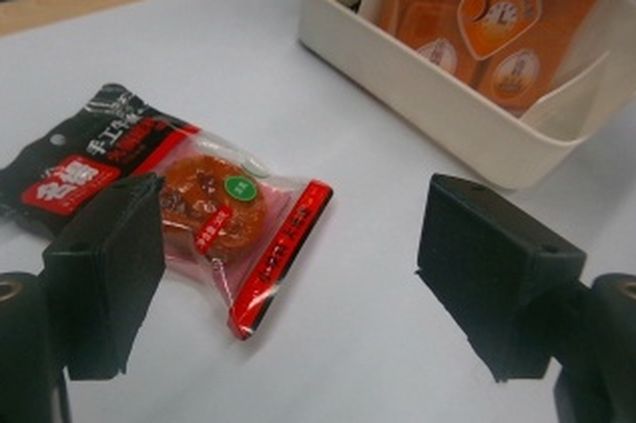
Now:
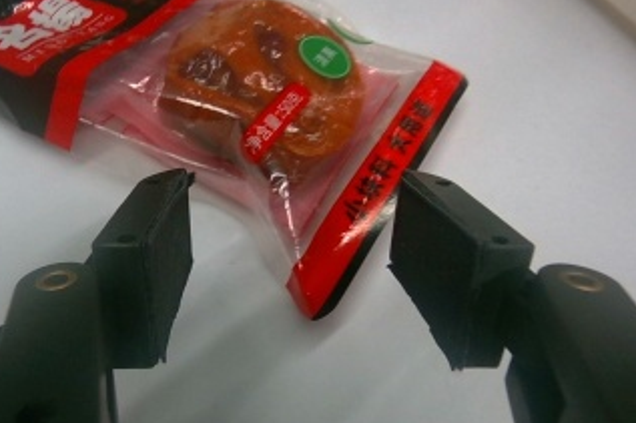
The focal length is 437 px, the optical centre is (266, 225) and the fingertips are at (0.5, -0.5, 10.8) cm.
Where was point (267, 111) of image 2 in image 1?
[208, 223]
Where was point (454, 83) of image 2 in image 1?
[324, 192]
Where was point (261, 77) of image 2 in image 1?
[203, 204]
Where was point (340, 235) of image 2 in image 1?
[255, 291]
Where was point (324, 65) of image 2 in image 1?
[240, 193]
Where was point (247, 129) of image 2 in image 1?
[197, 235]
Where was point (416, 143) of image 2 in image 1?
[300, 232]
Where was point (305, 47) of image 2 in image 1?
[228, 183]
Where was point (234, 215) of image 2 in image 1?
[193, 286]
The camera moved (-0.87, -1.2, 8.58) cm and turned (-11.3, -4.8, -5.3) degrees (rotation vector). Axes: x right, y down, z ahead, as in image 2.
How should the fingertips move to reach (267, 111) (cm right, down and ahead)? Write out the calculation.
Same point in image 1: (208, 223)
Lens distortion: small, but there's too little parallax to triangulate reliably
Depth by eye ≈ 11.7 cm
Right of the camera = (x - centre x) · depth / focal length = (267 - 266) · 11.7 / 437 = 0.0 cm
Down from the camera = (y - centre y) · depth / focal length = (111 - 225) · 11.7 / 437 = -3.1 cm
Offset = (right, down, depth) - fingertips = (0.0, -3.1, 11.7) - (0.5, -0.5, 10.8) = (-0.5, -2.6, 0.9) cm
Between the fingers? no
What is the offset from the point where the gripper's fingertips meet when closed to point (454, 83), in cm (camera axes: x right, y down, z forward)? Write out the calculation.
Same point in image 1: (324, 192)
Lens distortion: small
With the camera's turn undone = (324, 192) rotated by (11.3, 4.8, 5.3) degrees = (372, 109)
Parallax in x = 372 - 454 = -82 px
Pixels from centre = 372 - 266 = 106 px
Depth = (focal length · move right - pixels from centre · move ahead) / parallax = (437 · (-0.87) - 106 · 8.58) / (-82) = (-380.19 - 909.48) / (-82) = -1289.67 / (-82) = 15.7 cm
Right of the camera = (x - centre x) · depth / focal length = (454 - 266) · 15.7 / 437 = 6.8 cm
Down from the camera = (y - centre y) · depth / focal length = (83 - 225) · 15.7 / 437 = -5.1 cm
Offset = (right, down, depth) - fingertips = (6.8, -5.1, 15.7) - (0.5, -0.5, 10.8) = (6.3, -4.6, 4.9) cm
Between the fingers? no
